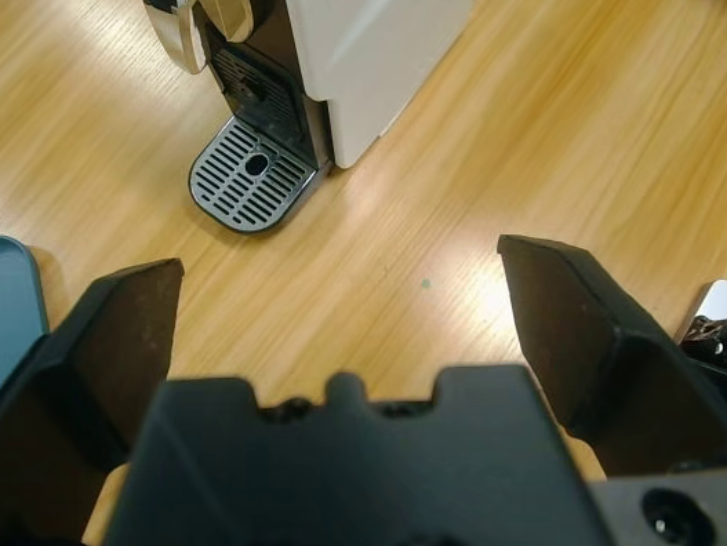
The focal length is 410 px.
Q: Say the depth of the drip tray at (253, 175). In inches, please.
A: 12 in.
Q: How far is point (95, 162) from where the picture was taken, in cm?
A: 34 cm.
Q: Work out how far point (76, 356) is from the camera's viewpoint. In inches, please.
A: 3 in.
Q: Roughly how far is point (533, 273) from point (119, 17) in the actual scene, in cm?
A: 45 cm.
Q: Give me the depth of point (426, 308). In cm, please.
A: 31 cm.
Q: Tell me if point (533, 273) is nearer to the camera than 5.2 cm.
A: No.
